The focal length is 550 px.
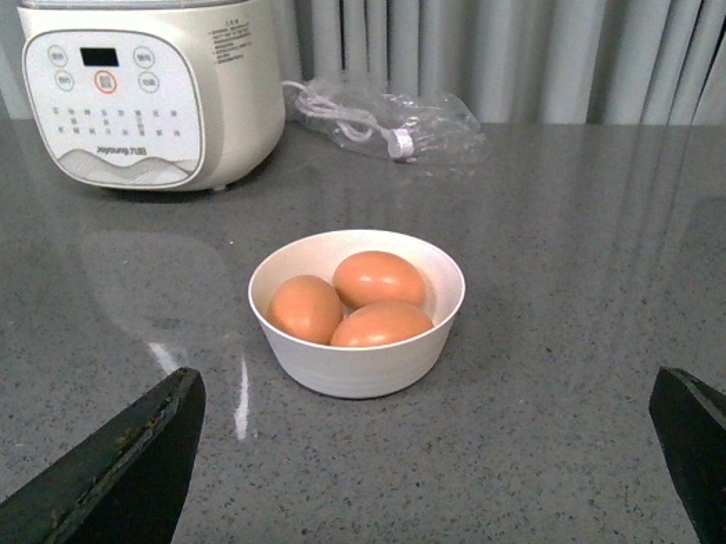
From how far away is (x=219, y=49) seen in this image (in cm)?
44.7

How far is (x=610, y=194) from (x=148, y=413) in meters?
0.52

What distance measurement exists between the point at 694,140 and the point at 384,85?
0.38 m

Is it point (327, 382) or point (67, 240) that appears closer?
point (327, 382)

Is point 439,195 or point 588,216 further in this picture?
point 439,195

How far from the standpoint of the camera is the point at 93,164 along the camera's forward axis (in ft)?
1.57

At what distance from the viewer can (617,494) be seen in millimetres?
242

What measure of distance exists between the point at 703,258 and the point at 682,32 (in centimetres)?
37.4

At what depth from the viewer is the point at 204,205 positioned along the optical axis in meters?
0.51

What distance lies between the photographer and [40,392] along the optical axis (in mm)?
304

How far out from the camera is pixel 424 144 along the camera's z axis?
1.926 ft

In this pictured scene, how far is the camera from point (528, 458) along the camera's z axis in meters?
0.26

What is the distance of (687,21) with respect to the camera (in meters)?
0.63

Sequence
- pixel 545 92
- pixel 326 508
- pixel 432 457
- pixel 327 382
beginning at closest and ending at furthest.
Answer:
pixel 326 508 → pixel 432 457 → pixel 327 382 → pixel 545 92

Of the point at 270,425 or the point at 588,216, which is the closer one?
the point at 270,425

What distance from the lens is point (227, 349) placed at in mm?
332

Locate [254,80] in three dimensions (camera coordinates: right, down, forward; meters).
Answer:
(-0.097, -0.171, 0.491)

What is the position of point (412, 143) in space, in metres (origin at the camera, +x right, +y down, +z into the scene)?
(0.053, -0.137, 0.585)

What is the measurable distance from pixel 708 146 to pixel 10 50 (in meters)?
0.88

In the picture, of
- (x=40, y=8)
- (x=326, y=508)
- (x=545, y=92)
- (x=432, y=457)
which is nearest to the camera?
(x=326, y=508)

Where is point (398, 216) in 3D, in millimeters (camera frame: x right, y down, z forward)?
(31, -49, 483)

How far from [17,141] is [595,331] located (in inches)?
27.03

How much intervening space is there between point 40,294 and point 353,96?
1.373 feet
